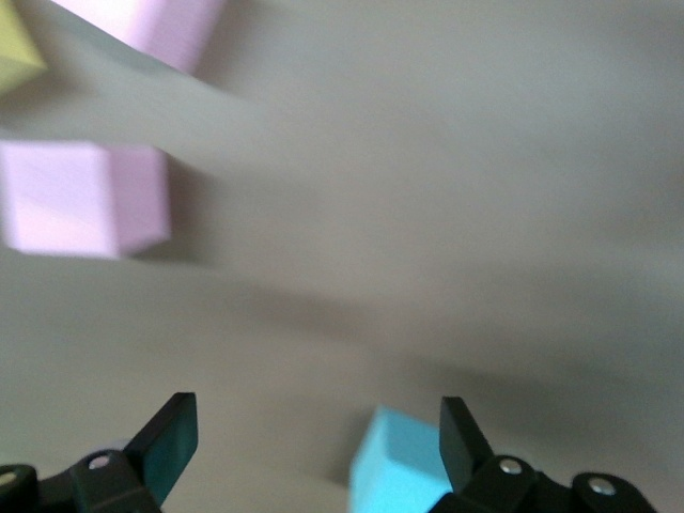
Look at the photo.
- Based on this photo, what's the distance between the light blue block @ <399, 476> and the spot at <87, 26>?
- 342 mm
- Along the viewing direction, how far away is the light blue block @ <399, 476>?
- 246 mm
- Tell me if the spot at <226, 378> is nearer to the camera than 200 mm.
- No
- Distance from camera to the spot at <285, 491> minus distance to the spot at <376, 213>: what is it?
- 55 mm
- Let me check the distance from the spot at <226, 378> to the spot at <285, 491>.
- 105 mm
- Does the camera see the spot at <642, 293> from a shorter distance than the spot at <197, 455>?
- Yes
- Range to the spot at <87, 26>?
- 263 mm
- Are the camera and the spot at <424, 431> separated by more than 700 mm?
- No
